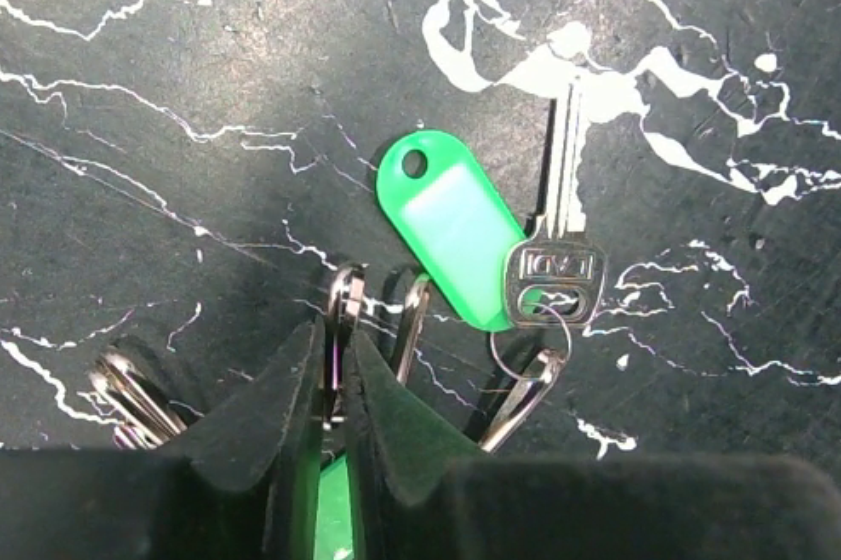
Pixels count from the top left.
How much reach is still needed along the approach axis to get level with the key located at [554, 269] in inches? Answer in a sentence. Counting only the direction the gripper points, the key located at [554, 269] is ahead of the jaw tips by 0.5in.
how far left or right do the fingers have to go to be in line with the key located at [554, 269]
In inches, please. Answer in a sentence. To line the gripper up with the key located at [554, 269], it needs to move 2.0in right.
